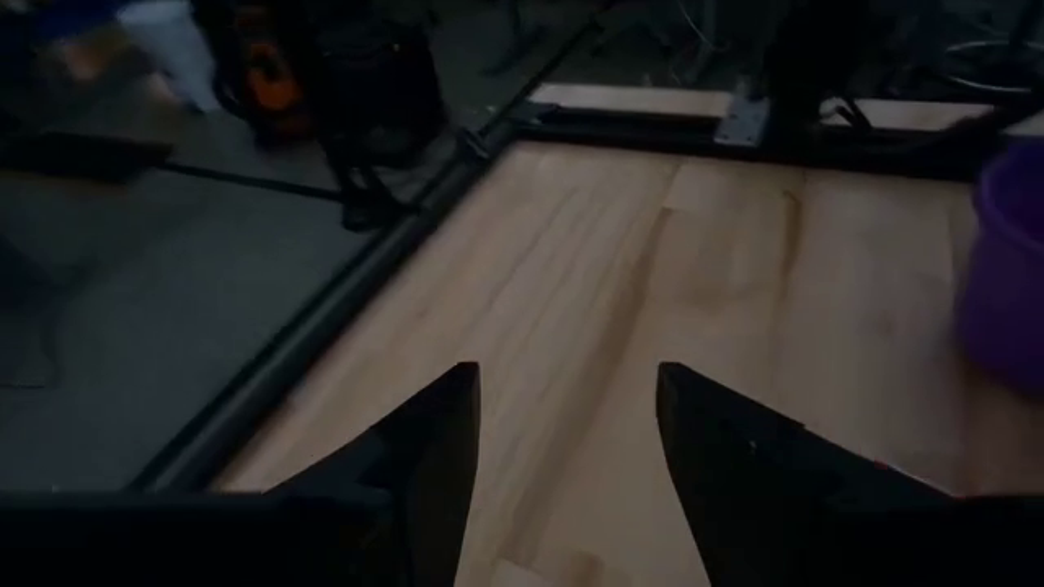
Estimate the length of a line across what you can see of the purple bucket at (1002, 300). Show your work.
Physical size ≈ 15.7 cm
Edges: (999, 157), (999, 377)
Apparent size = 377 - 157 = 220 px
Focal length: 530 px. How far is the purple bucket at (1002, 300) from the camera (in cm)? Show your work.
Depth = focal length · physical size / apparent size = 530 · 15.7 / 220 = 37.8 cm
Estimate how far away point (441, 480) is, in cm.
7.4
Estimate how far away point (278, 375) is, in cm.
49.0
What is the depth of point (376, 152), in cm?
247.6
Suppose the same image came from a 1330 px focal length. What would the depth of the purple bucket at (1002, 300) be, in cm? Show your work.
Depth = focal length · physical size / apparent size = 1330 · 15.7 / 220 = 94.9 cm
